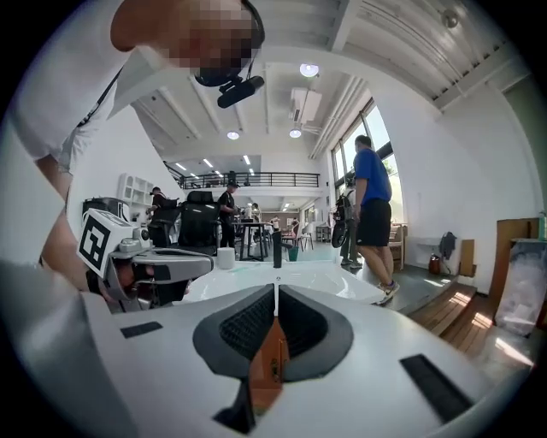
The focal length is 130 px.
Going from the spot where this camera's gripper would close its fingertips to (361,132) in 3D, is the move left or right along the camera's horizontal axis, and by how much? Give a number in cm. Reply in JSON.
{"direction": "right", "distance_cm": 303.9}

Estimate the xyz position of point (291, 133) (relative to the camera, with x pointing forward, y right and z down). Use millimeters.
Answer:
(5365, 739, -4090)

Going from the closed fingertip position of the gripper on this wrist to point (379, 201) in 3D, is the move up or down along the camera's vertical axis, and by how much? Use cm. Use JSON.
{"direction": "up", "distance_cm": 23.4}

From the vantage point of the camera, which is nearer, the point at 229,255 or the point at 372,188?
the point at 229,255

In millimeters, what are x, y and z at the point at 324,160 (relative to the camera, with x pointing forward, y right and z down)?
(6376, 2604, -3232)

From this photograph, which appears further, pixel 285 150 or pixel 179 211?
pixel 285 150

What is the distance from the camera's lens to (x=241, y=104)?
489.3cm

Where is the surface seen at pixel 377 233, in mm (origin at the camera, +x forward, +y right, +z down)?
(1049, 968, 131)

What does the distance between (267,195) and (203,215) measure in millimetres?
5492

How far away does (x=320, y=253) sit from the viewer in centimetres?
345.0

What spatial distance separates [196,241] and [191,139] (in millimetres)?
8715

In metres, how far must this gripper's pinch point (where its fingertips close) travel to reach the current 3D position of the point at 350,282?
0.463

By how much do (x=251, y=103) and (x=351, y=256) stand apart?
728.1cm

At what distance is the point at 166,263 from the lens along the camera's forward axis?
0.128m

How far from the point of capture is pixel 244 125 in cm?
612.6

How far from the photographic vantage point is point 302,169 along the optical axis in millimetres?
7082

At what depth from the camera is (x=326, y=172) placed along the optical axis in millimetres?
6155

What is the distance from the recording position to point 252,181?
7.225 meters

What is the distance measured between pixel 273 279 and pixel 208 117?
8449 millimetres

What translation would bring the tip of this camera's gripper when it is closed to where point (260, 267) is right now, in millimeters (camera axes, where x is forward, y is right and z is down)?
(530, -74, 188)

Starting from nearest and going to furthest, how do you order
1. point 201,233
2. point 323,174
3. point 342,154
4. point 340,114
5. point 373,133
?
point 201,233 < point 373,133 < point 340,114 < point 342,154 < point 323,174

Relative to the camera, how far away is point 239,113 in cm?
528.1

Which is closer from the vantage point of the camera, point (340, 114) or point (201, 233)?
point (201, 233)

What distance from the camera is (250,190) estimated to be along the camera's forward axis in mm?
6893

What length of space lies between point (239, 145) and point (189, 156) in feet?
11.387

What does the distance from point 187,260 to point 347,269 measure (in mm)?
2441

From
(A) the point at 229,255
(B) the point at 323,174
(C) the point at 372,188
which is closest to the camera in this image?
(A) the point at 229,255
